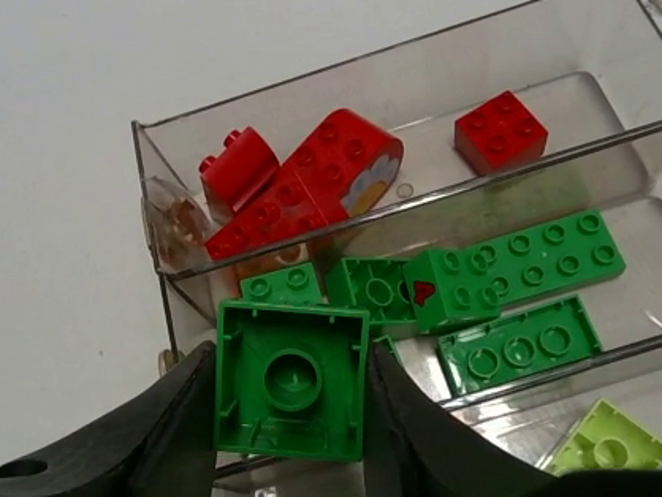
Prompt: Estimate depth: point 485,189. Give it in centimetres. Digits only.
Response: 24.9

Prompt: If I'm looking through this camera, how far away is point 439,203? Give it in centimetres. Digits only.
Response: 24.9

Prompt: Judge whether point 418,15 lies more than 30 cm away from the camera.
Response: Yes.

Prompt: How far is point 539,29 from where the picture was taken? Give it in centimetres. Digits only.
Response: 29.4

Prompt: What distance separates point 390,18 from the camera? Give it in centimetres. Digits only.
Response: 36.8

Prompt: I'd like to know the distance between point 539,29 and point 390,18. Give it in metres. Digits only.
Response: 0.101

